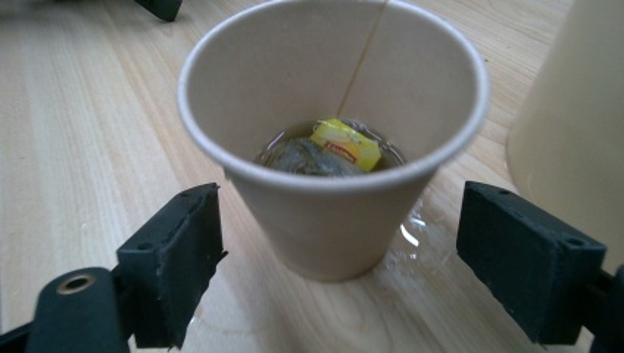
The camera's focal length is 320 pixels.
Using the camera axes x forward, y right, z down, what are the x, y, z coordinates of the cup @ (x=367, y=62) in millimeters?
(118, 21, -42)
What would the coordinates of the yellow tag be in the camera's reference frame (x forward, y right, z down), in millimeters?
(119, 9, -15)
